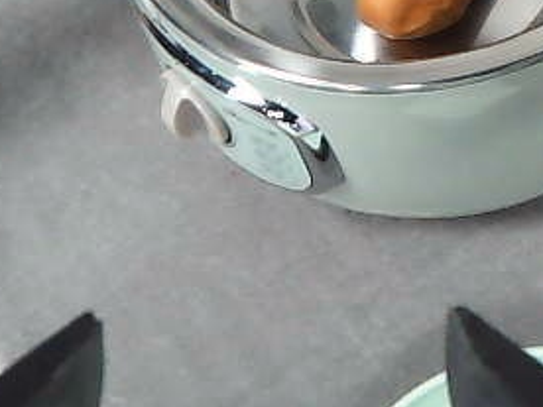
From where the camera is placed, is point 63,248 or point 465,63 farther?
point 63,248

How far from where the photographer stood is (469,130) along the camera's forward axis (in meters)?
0.312

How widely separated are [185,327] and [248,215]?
61mm

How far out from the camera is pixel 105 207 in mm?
455

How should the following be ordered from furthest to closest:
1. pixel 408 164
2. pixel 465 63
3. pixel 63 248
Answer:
pixel 63 248
pixel 408 164
pixel 465 63

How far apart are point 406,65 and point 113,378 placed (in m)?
0.214

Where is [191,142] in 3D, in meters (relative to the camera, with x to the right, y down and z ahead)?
(-0.041, -0.031, 0.457)

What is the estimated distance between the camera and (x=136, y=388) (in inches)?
16.34

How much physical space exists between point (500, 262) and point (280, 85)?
14.7 centimetres

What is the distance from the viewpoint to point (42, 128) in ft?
1.581

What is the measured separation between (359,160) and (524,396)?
24.0 cm

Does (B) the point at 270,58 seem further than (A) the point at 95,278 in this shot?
No

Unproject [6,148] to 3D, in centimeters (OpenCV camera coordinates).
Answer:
(-14.4, -3.0, 48.2)

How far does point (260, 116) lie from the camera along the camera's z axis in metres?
0.327

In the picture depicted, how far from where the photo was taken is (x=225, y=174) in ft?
1.460

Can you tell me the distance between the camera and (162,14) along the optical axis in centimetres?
33.1

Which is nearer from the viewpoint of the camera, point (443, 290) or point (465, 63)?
point (465, 63)

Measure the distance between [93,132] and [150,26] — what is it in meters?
0.139

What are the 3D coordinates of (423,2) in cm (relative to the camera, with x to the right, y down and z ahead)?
(6.2, -8.2, 35.7)

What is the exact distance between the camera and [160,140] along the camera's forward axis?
1.515 ft

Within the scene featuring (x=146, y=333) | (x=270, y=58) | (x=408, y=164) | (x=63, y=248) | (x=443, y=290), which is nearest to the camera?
(x=270, y=58)

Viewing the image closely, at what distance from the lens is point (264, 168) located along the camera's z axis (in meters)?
0.365

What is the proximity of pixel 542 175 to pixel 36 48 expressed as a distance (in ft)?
0.966
